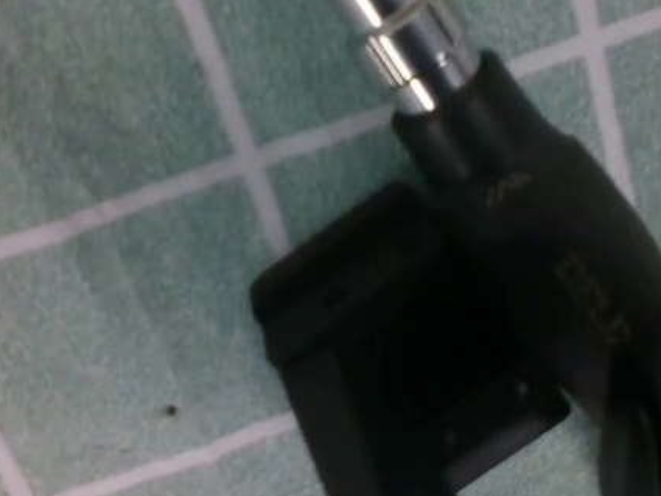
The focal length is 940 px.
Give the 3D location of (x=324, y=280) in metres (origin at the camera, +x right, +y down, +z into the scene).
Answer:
(-0.001, 0.004, 0.123)

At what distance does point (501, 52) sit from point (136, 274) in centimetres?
5.6

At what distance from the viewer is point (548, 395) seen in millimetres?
123

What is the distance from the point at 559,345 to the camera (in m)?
0.111

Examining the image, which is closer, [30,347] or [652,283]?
[652,283]

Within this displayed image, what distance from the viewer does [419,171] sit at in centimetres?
12.6

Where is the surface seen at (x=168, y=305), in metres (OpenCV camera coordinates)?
(-0.022, 0.008, 0.128)

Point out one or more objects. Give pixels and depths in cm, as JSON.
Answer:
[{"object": "screwdriver", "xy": [543, 240], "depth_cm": 10.7}, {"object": "small black L-shaped bracket", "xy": [356, 366], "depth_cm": 11.7}]

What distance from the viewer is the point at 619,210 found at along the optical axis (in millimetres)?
110

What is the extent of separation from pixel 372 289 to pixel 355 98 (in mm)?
25

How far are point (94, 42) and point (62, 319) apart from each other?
0.123 feet

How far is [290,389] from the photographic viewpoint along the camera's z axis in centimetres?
12.0

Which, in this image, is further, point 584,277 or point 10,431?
point 10,431

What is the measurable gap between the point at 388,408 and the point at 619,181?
46 mm

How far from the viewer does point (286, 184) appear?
0.407ft

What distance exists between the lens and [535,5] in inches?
4.70

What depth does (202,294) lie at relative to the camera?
5.05 inches
